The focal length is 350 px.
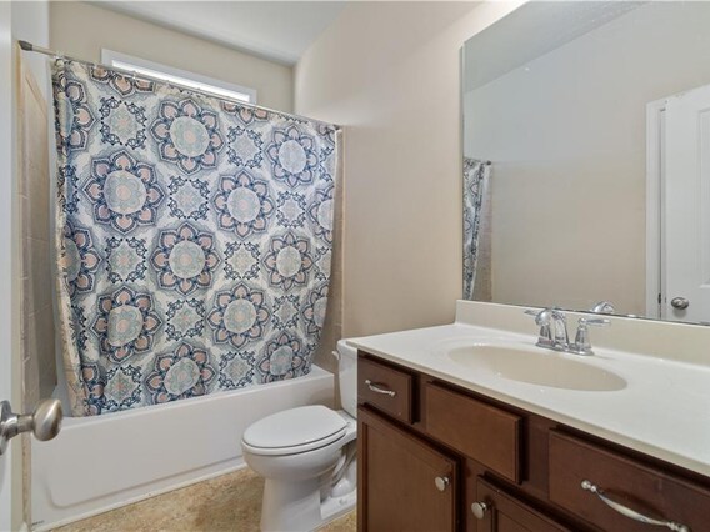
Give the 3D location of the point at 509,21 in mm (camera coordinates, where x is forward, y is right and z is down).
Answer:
(1261, 548, -868)

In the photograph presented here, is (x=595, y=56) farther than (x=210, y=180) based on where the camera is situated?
No

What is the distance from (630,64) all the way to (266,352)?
6.42ft

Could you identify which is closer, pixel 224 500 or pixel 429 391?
pixel 429 391

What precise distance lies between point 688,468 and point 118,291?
190 centimetres

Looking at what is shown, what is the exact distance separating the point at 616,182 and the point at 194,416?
6.46ft

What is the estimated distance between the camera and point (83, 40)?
2.10 m

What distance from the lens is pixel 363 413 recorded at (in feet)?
3.63

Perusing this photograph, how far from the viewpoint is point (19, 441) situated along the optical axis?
135 centimetres

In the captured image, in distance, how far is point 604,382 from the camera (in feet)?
2.86

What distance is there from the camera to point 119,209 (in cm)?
158

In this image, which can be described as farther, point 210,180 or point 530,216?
point 210,180

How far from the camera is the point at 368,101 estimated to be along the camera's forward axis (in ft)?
6.44

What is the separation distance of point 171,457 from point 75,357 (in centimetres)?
63

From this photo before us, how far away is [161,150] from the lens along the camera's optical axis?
1679 millimetres

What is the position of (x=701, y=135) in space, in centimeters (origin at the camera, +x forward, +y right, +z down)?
(88, 85, -32)

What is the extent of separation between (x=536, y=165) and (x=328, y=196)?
4.08 ft

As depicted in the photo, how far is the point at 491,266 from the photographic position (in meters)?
1.36

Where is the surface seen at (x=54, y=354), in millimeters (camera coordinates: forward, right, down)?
(1881, -1608, 472)

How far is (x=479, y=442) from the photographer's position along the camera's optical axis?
29.4 inches

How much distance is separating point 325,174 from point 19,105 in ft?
4.52

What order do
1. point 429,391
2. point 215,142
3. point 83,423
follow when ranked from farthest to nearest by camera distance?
1. point 215,142
2. point 83,423
3. point 429,391

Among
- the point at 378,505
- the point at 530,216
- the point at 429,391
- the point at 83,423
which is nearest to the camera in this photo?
the point at 429,391
